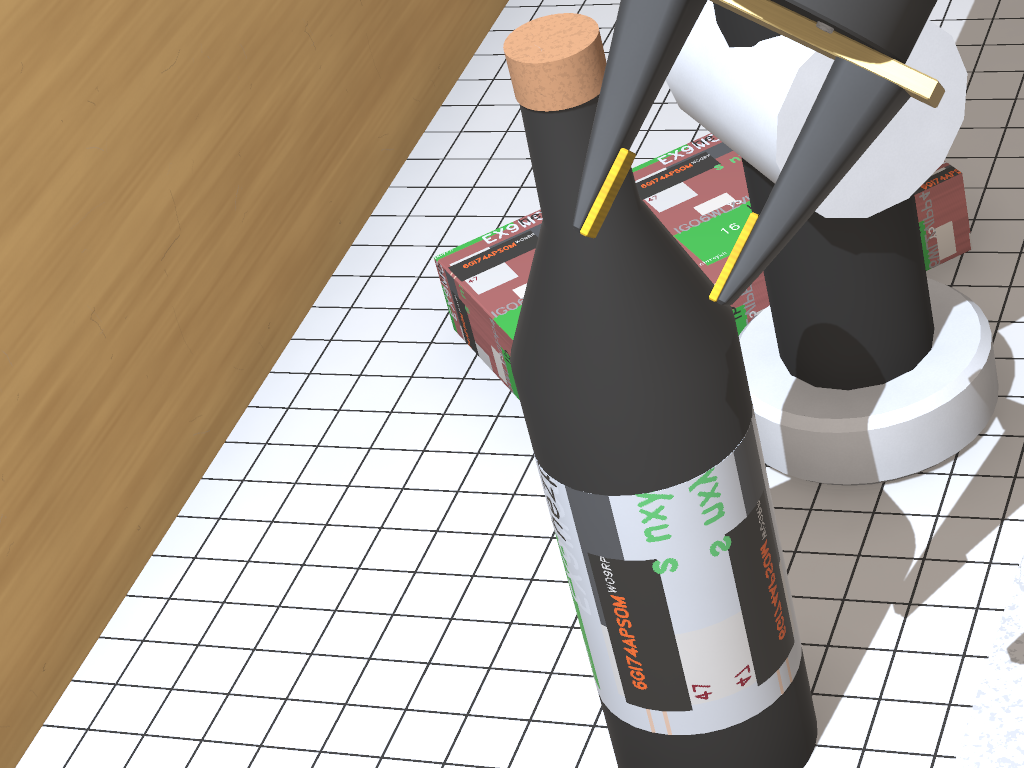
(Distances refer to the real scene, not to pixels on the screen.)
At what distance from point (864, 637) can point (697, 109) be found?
0.217 m

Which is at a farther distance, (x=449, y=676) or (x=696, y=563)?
(x=449, y=676)

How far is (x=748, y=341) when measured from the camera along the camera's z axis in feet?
3.628

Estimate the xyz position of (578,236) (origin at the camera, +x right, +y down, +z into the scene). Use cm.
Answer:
(2.1, -4.7, 82.0)

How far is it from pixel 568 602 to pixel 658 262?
10.07 inches

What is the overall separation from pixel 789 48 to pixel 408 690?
0.957 feet

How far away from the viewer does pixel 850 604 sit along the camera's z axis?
1.012 metres

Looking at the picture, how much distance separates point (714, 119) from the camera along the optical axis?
1.011m

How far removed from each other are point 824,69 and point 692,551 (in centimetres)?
20.1

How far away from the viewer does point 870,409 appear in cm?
105.0

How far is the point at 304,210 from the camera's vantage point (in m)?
1.258

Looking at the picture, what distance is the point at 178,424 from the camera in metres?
1.152

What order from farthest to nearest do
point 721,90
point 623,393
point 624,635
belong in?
1. point 721,90
2. point 624,635
3. point 623,393

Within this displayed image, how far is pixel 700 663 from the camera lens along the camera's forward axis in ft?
2.938

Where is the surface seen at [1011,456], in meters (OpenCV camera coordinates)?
(0.204, 0.030, 1.062)

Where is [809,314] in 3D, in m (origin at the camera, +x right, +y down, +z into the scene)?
(0.120, -0.028, 1.047)

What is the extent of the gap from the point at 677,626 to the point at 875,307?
0.212 m

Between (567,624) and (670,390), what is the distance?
229mm

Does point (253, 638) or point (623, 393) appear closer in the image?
point (623, 393)

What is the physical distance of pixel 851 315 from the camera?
1042 mm

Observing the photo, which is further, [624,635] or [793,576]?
[793,576]

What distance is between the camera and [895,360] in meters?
1.059

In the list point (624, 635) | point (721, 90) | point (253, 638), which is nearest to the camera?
point (624, 635)
